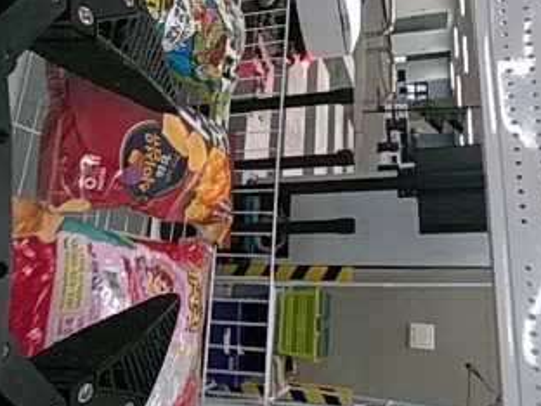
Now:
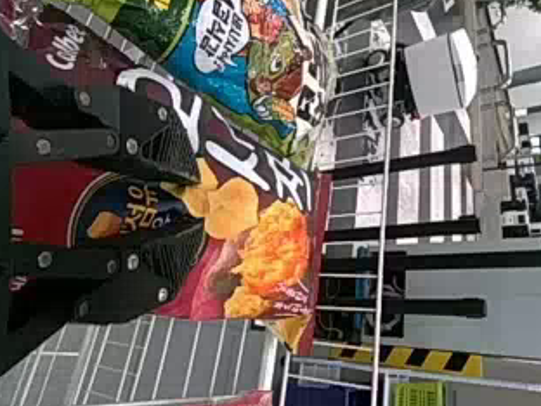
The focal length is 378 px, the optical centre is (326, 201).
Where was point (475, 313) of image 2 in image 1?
[346, 230]
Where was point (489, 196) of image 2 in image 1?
[368, 137]
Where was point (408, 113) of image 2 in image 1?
[298, 54]
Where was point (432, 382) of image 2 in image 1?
[312, 289]
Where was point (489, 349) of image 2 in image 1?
[357, 260]
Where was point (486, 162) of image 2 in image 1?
[367, 105]
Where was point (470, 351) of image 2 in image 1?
[342, 264]
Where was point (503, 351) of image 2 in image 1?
[368, 262]
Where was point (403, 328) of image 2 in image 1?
[288, 248]
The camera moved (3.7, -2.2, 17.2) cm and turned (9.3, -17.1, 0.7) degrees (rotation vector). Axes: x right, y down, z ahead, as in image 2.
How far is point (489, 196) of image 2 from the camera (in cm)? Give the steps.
Same point in image 1: (368, 137)
Lens distortion: small
With the camera's turn undone = (368, 137) rotated by (-9.3, 17.1, -0.7) degrees = (488, 195)
Shift in x = 488 - 489 = -1 px, too small to triangulate
Depth ≈ 741.9 cm
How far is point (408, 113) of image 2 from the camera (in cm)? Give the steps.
Same point in image 1: (298, 54)
Lens distortion: small
With the camera's turn undone = (298, 54) rotated by (-9.3, 17.1, -0.7) degrees = (410, 119)
Shift in y = 119 - 113 = 6 px, too small to triangulate
Depth ≈ 270.2 cm
